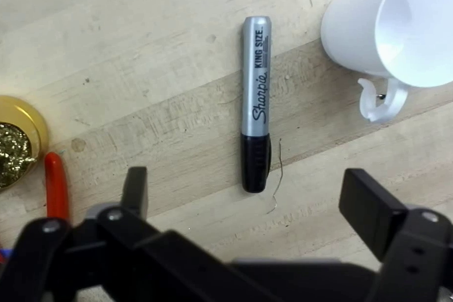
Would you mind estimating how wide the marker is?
2.1cm

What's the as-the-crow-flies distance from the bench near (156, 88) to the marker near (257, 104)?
8.1cm

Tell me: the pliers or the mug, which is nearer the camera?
the mug

